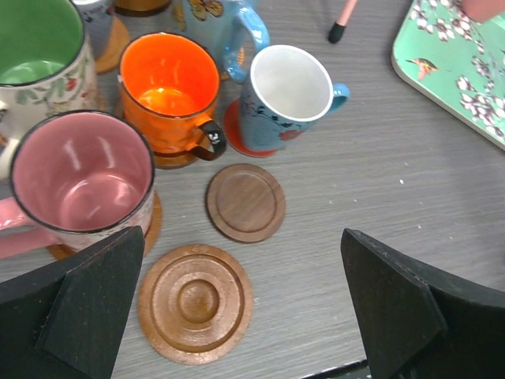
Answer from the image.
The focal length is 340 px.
**Question:** From the camera, how far is the bare grooved coaster at pixel x=244, y=193? Tell me briefly.
**Answer:** Its depth is about 375 millimeters.

**Question:** how far r the fingers from the tall pink cup at pixel x=81, y=179
Tell me briefly.
**Answer:** My estimate: 215 millimeters.

**Question:** How far does the hand have to reach forward to get level with the blue cup at pixel x=290, y=95? Tell me briefly.
**Answer:** Around 224 millimeters to go.

**Question:** left or right of the jaws: the blue cup at pixel x=290, y=95
Tell me briefly.
**Answer:** That's right.

